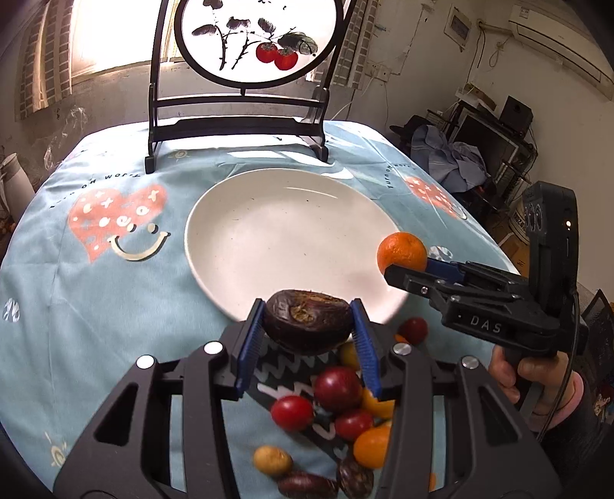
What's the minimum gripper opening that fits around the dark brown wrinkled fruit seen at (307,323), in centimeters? 4.1cm
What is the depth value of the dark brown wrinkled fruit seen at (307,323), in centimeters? 9.9cm
